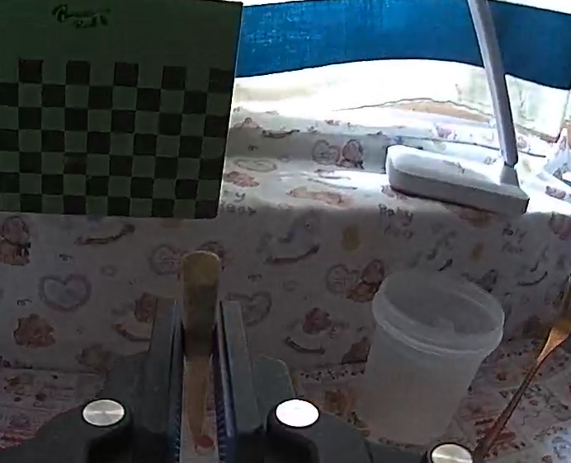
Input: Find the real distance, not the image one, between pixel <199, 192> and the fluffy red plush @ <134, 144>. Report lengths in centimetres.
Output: Not in view.
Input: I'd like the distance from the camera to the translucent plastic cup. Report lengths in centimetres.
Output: 31.3
